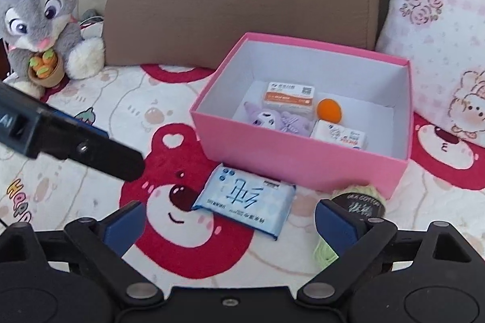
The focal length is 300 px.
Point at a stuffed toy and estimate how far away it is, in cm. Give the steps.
Pixel: (277, 120)
Edges: (246, 112), (311, 128)
Size in pixels = sqrt((311 - 246)^2 + (128 - 112)^2) = 67 px
Actual size: about 10.9 cm
Distance = focal length * actual size / size in pixels = 300 * 10.9 / 67 = 48.8 cm
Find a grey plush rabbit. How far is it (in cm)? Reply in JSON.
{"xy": [34, 19], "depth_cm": 49.0}
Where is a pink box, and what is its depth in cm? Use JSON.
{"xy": [369, 84], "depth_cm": 47.0}
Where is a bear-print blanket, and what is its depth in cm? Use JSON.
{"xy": [144, 113], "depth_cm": 57.3}
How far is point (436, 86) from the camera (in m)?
0.399
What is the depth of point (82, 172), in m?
0.487
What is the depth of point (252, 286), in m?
0.335
